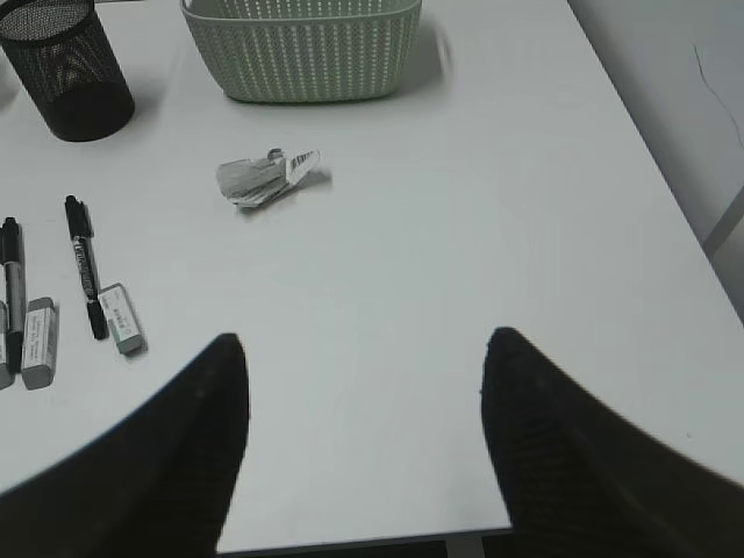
Q1. Fill the blank with left or right so the sentence is incorrect for the camera view: 'The gripper is not to the ___ of the eraser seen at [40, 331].'
A1. Right

Q2. Stitching this image onto the left end of a panorama, would the eraser sit nearer the stitch line than the far edge?
A2. No

